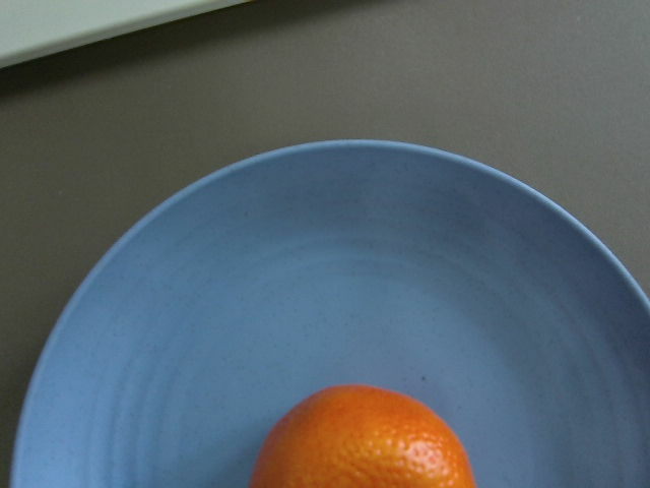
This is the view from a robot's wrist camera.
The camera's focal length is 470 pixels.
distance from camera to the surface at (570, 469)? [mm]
about 175 mm
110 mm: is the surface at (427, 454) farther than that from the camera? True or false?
true
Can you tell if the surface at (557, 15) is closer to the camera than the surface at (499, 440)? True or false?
false
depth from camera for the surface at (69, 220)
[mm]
about 199 mm
